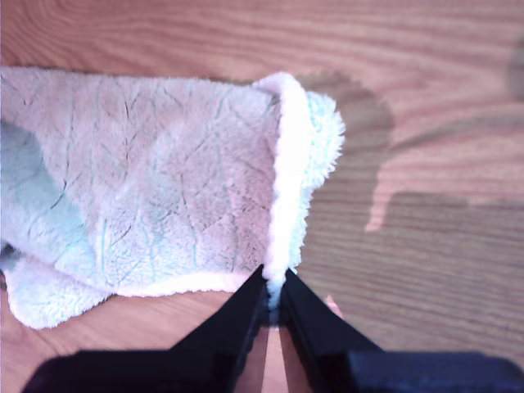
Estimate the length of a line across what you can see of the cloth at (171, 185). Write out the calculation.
Actual size ≈ 10.1 cm
Edge pixels: (170, 294), (173, 78)
Size in the image = √((173 − 170)² + (294 − 78)²) = 216 px
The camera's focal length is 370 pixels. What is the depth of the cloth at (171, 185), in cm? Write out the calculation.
Depth = focal length × actual size ÷ size in the image = 370 × 10.1 ÷ 216 = 17.3 cm
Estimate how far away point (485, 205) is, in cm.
12.4
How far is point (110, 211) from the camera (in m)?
0.186
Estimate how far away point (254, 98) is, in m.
0.148
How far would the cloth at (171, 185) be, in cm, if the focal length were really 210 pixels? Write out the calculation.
Depth = focal length × actual size ÷ size in the image = 210 × 10.1 ÷ 216 = 9.8 cm
